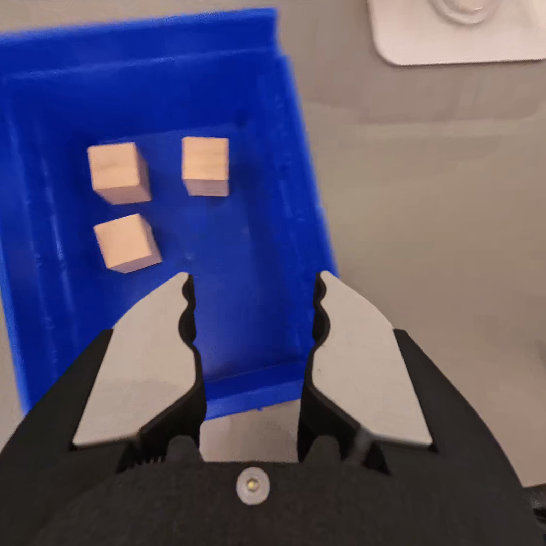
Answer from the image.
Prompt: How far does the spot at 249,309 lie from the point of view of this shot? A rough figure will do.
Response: Roughly 0.28 metres

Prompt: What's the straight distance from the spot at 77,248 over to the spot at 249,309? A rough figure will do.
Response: Roughly 0.17 metres

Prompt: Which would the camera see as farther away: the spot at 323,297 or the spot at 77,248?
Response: The spot at 77,248

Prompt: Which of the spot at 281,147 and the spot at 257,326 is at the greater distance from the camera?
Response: The spot at 257,326

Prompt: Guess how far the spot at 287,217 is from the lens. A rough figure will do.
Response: Roughly 0.25 metres

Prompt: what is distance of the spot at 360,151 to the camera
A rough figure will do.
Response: Roughly 0.32 metres

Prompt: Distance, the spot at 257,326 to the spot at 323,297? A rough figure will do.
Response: Roughly 0.18 metres

